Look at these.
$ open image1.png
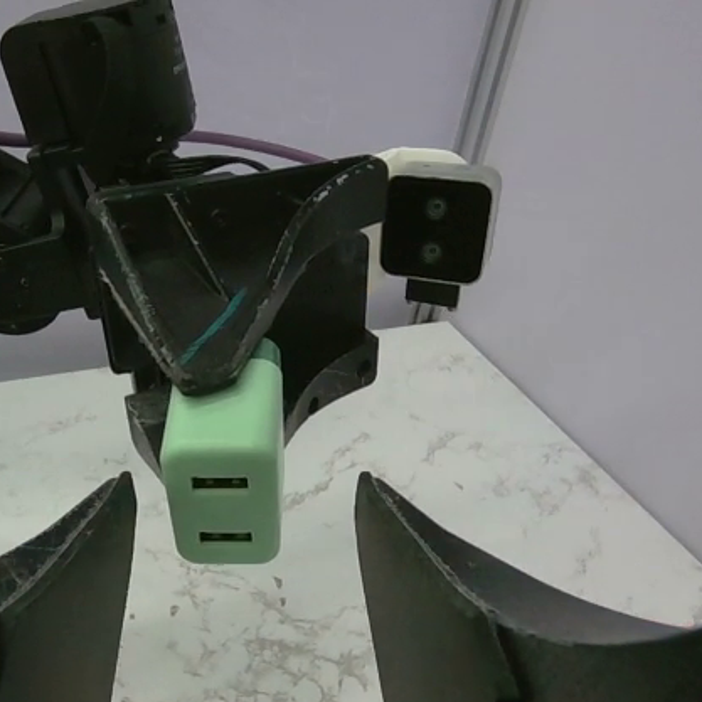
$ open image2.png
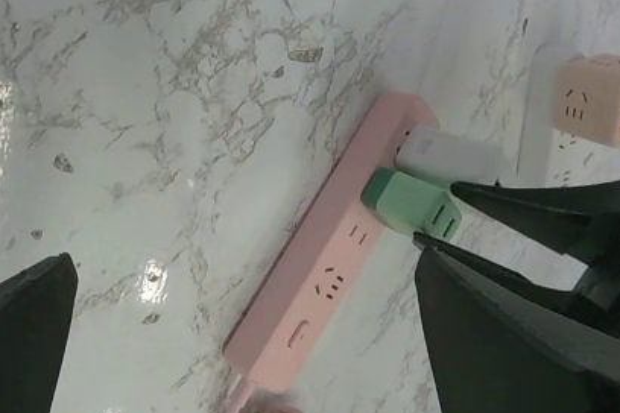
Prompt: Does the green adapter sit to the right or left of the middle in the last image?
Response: right

